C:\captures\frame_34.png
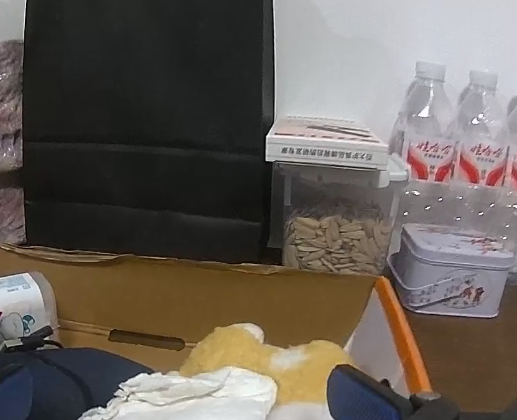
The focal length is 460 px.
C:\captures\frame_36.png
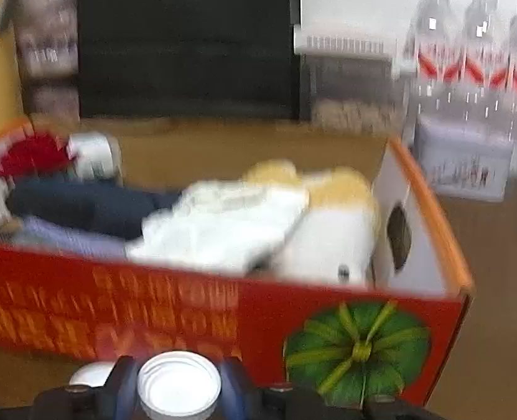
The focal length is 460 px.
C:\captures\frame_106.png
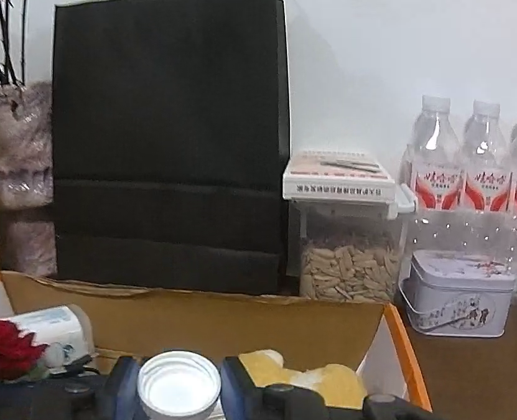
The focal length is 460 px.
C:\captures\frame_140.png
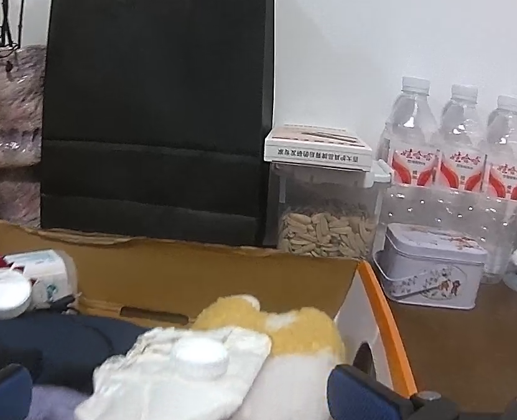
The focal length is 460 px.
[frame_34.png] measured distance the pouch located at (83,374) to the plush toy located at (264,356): 9.5 centimeters
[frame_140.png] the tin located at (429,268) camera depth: 44.4 centimeters
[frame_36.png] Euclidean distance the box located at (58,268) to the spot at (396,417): 14.6 centimeters
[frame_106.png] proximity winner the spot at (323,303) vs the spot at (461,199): The spot at (323,303)
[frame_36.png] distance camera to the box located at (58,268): 17.7 centimeters
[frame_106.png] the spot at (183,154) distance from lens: 45.5 centimeters
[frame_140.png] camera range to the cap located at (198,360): 21.5 centimeters
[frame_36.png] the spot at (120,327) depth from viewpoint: 18.7 centimeters
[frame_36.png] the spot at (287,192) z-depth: 28.4 centimeters
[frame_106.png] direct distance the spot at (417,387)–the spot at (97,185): 38.1 centimeters
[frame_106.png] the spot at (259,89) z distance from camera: 42.1 centimeters
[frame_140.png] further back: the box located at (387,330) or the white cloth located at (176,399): The box
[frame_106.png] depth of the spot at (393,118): 52.6 centimeters
